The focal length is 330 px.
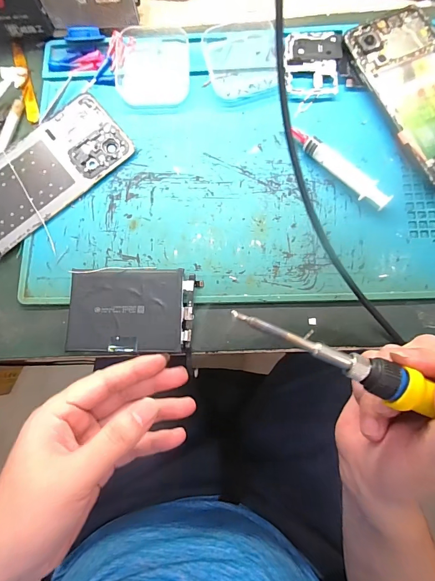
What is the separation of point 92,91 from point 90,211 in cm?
11.0

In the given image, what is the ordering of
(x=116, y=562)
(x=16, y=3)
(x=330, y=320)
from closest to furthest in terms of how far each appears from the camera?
(x=330, y=320), (x=16, y=3), (x=116, y=562)

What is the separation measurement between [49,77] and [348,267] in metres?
0.313

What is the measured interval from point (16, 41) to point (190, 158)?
8.00 inches

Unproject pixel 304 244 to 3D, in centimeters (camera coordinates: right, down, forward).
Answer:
(6.9, -3.6, 26.4)

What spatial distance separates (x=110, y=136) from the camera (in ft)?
0.941

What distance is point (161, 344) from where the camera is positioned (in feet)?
0.820

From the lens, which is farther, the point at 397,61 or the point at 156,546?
the point at 156,546

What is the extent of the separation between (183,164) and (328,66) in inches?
5.94

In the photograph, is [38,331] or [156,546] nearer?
[38,331]

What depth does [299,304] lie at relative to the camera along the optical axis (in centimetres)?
25.6

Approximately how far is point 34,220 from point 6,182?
1.62 inches

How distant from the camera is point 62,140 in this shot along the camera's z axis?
0.936ft

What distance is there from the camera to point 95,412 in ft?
0.775

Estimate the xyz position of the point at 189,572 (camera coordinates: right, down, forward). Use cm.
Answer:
(-2.5, 25.2, 29.9)

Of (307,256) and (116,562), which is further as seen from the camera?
(116,562)

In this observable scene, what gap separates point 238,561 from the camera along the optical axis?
0.315m

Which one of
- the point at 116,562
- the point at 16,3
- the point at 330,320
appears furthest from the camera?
the point at 116,562

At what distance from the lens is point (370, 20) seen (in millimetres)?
288

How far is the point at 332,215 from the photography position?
0.268 meters

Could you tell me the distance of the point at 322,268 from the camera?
10.20 inches

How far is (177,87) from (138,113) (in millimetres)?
42

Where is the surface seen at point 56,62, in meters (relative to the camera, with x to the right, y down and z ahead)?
(-0.148, -0.209, 0.306)
